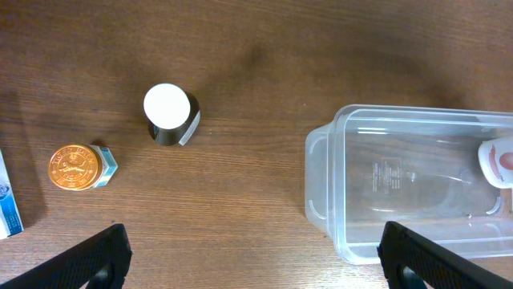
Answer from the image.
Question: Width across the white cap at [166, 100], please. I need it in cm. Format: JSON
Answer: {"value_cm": 3.0}

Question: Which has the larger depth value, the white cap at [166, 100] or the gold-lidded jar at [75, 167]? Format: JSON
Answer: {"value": "gold-lidded jar"}

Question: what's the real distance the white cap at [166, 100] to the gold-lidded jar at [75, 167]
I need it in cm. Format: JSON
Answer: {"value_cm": 11.0}

